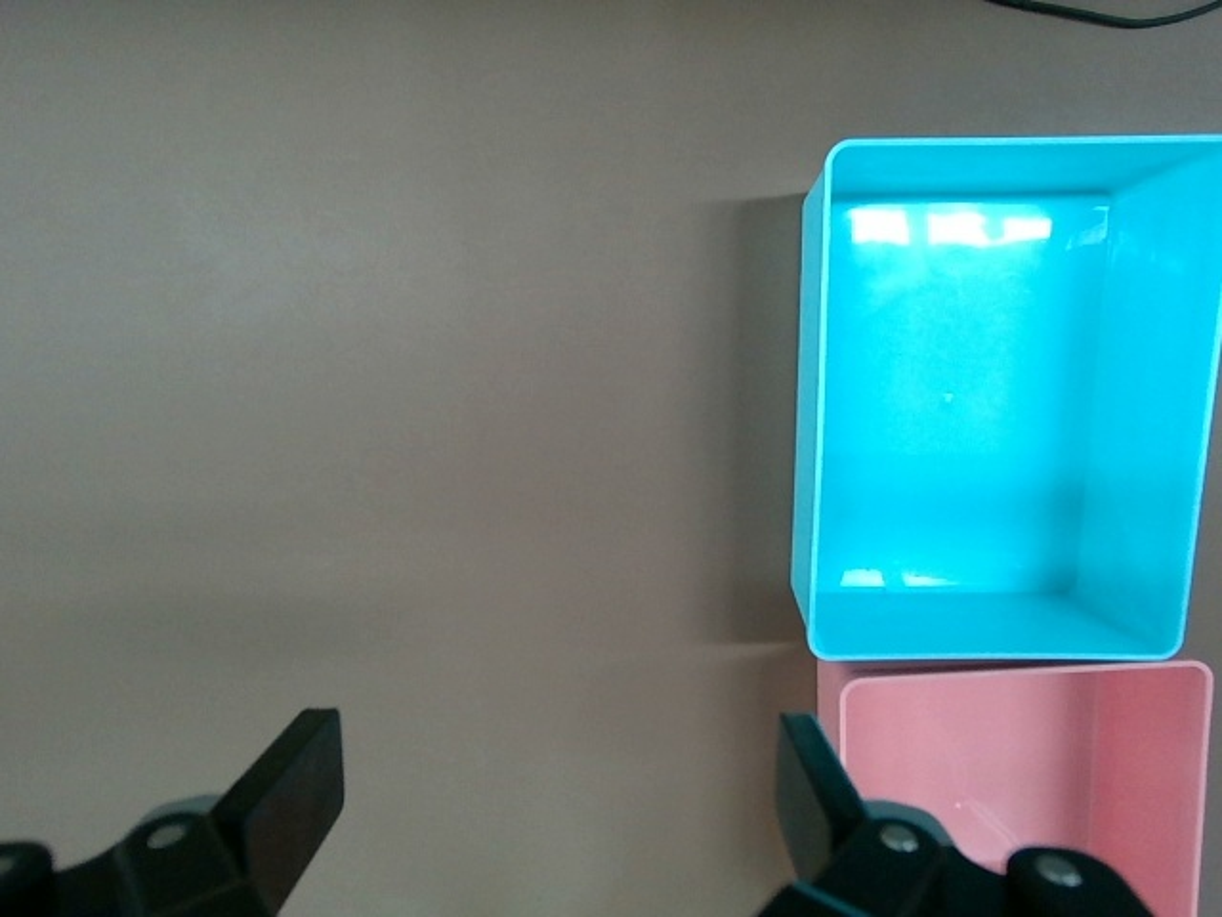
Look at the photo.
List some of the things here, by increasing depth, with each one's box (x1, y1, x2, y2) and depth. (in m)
1. blue plastic bin: [792, 136, 1222, 661]; 0.541 m
2. pink plastic bin: [819, 661, 1212, 917]; 0.569 m

